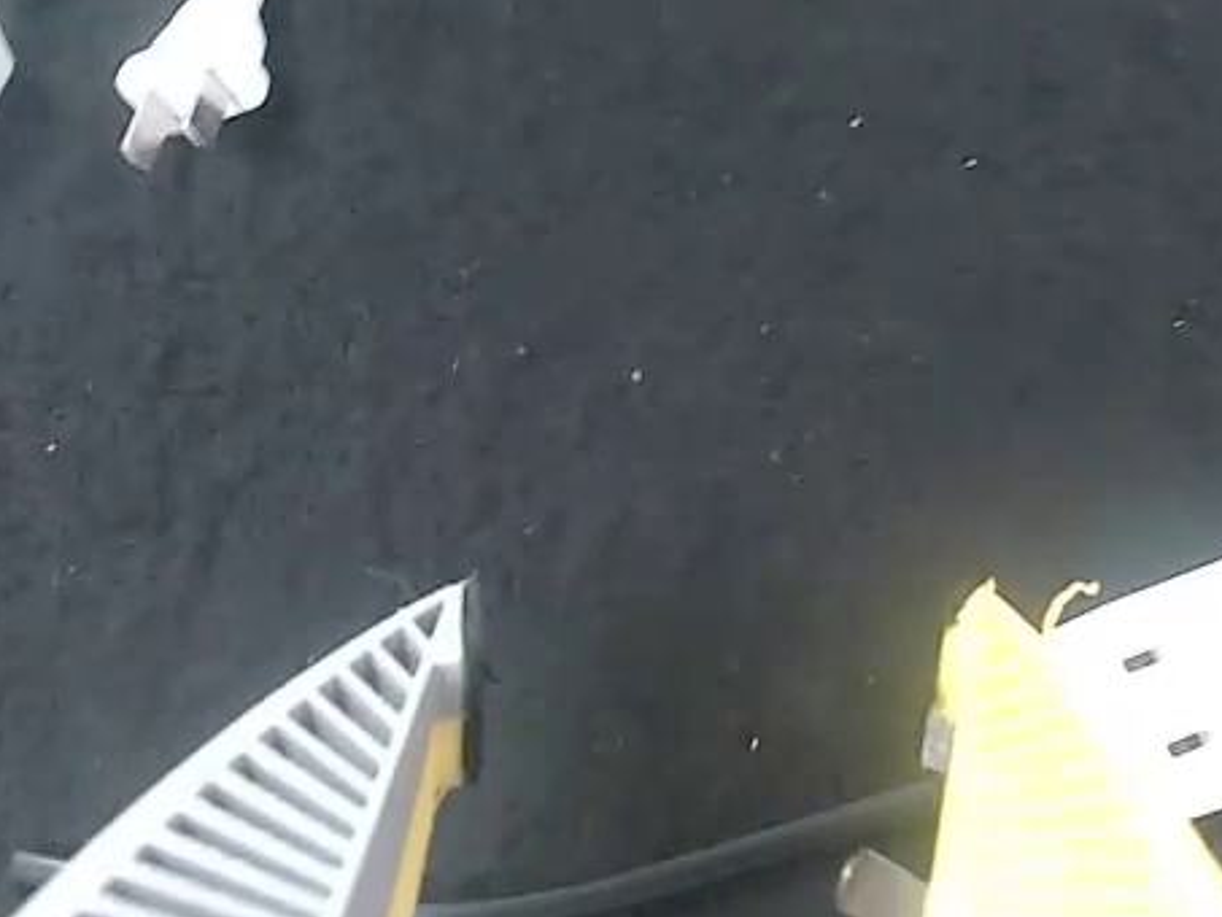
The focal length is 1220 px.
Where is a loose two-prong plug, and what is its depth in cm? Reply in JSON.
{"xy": [187, 60], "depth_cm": 20.6}
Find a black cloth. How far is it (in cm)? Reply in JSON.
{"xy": [848, 209], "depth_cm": 22.2}
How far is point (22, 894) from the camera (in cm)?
16.2
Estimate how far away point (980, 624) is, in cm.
11.2
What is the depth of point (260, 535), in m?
0.186
